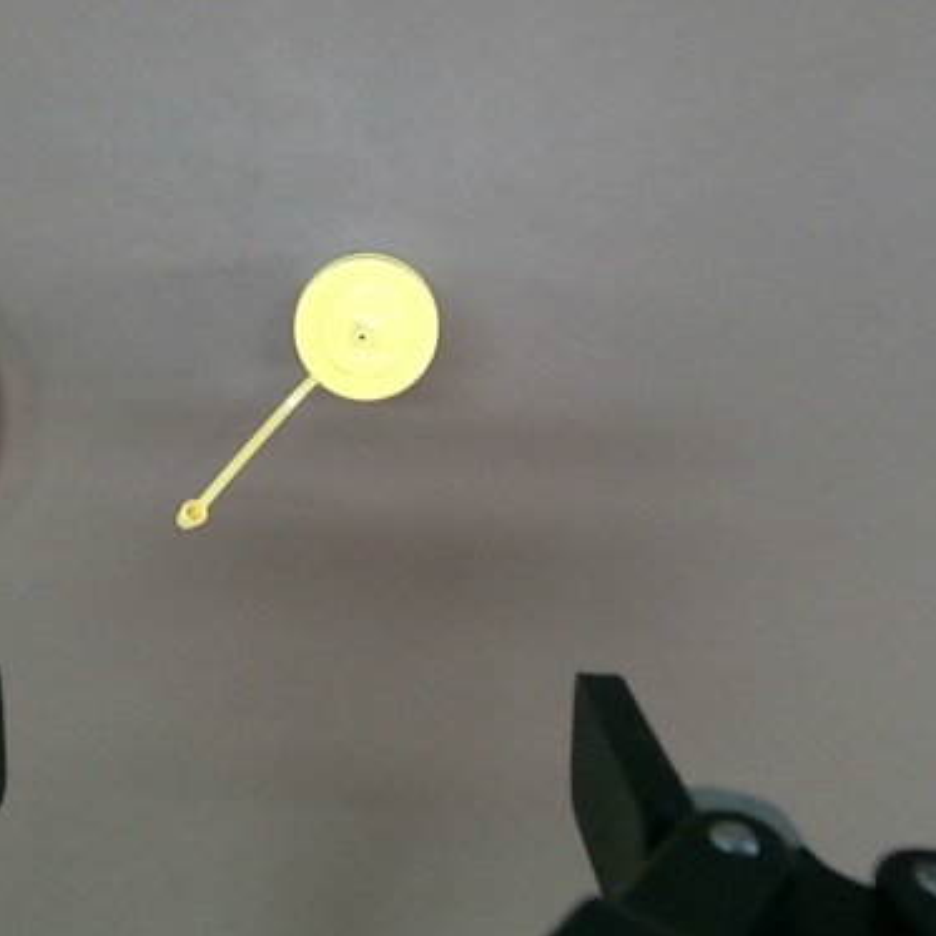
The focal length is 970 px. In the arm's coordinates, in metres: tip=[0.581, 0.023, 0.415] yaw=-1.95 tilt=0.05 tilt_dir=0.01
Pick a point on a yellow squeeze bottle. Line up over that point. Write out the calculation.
Yellow squeeze bottle: at (370, 324)
Where the gripper would land: (349, 397)
Offset right in the picture ≈ 0.013 m
Offset up in the picture ≈ 0.051 m
Picture right, in the arm's axes = (cos(yaw), sin(yaw)) = (cos(-1.95), sin(-1.95)) = (-0.370, -0.929)
Picture up, in the arm's axes = (-sin(yaw), cos(yaw)) = (0.929, -0.370)
Move = offset right · picture right + offset up · picture up = 0.013 · (-0.370, -0.929) + 0.051 · (0.929, -0.370) = (0.043, -0.031) m
New position = tip + move = (0.581, 0.023) + (0.043, -0.031) = (0.624, -0.008) m
Length of the move = √(0.043² + (-0.031)²) = 0.053 m
Lined up already (within 0.02 m)? 0.053 ≥ 0.02, so no
